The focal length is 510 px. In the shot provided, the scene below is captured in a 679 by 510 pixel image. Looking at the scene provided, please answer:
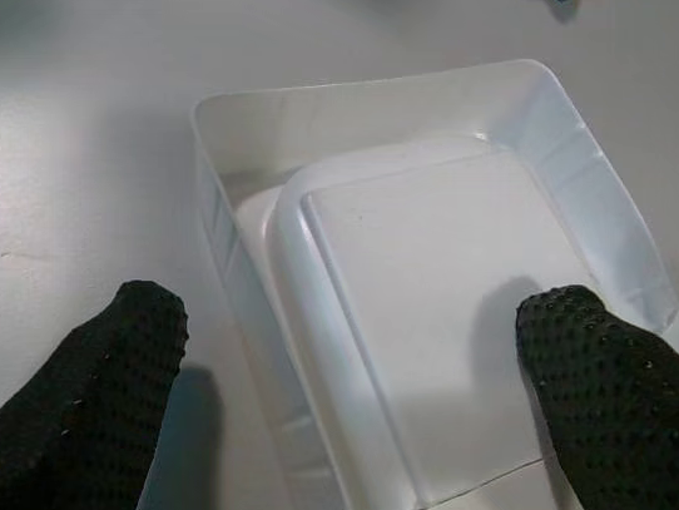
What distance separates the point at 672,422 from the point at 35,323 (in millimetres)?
115

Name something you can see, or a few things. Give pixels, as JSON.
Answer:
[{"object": "clear rectangular plastic tray", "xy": [421, 293]}]

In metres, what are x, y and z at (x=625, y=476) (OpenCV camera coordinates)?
(0.039, 0.030, 0.070)

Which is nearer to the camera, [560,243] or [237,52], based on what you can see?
[560,243]

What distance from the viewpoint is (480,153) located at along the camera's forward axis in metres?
0.130

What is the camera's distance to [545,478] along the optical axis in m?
0.093

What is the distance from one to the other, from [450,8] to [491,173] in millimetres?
110

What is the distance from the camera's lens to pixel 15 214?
0.377 ft

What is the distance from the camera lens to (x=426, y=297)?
0.335 feet

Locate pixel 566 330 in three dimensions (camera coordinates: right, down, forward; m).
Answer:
(0.038, 0.012, 0.085)

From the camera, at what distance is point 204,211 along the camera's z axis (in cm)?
12.3

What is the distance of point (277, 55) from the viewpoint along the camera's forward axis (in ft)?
0.532

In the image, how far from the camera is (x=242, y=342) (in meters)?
0.117

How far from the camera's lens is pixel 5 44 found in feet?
0.441

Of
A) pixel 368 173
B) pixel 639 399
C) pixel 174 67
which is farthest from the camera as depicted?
pixel 174 67

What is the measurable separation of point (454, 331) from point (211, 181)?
60 millimetres

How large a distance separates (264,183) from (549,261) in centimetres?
7.0
